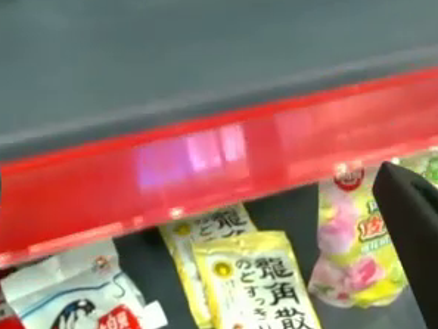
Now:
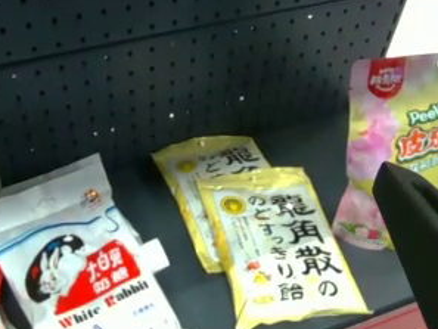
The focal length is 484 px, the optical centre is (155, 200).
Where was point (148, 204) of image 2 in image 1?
[149, 267]
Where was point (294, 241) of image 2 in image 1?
[274, 302]
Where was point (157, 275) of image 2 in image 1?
out of view
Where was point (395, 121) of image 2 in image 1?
[357, 210]
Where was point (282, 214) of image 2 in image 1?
[264, 277]
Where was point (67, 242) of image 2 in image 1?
[81, 306]
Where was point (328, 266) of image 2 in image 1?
[302, 325]
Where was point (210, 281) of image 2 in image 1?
out of view
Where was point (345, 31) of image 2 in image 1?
hidden
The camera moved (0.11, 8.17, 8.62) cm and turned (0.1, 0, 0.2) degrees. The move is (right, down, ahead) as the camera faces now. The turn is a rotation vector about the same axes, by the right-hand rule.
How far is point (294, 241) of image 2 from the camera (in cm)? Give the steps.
In image 1: (274, 302)
Lens distortion: small
With the camera's turn undone = (274, 302) rotated by (-0.1, 0, -0.2) degrees = (274, 302)
Disparity in y = 302 - 241 = 61 px
Pixels from centre = 302 - 200 = 102 px
Depth = (focal length × move down - pixels from centre × move ahead) / disparity = (484 × 8.17 - 102 × 8.62) / 61 = (3954.28 - 879.24) / 61 = 3075.04 / 61 = 50.4 cm
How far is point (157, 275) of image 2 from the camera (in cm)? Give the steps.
In image 1: out of view, so can't triangulate
Depth ≈ 49.8 cm
